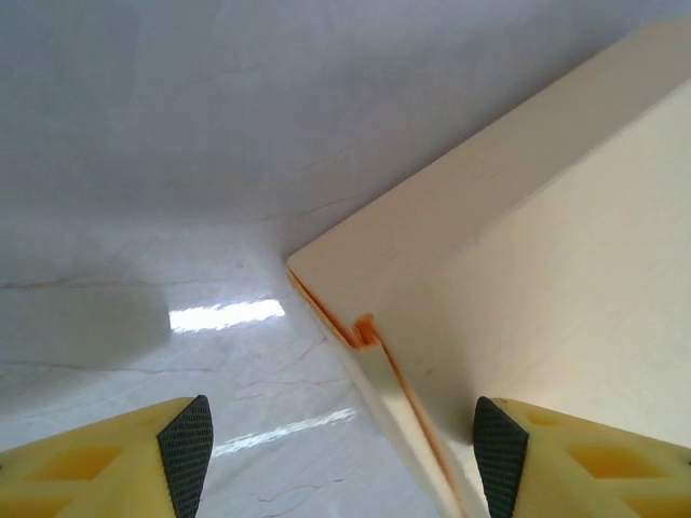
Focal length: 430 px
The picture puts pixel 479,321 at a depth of 10 cm.
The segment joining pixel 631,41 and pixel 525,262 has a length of 9 cm.
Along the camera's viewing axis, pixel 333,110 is 11 cm out.
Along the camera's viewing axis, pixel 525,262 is 10 cm out.
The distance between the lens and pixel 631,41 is 13 cm.
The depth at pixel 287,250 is 11 cm.
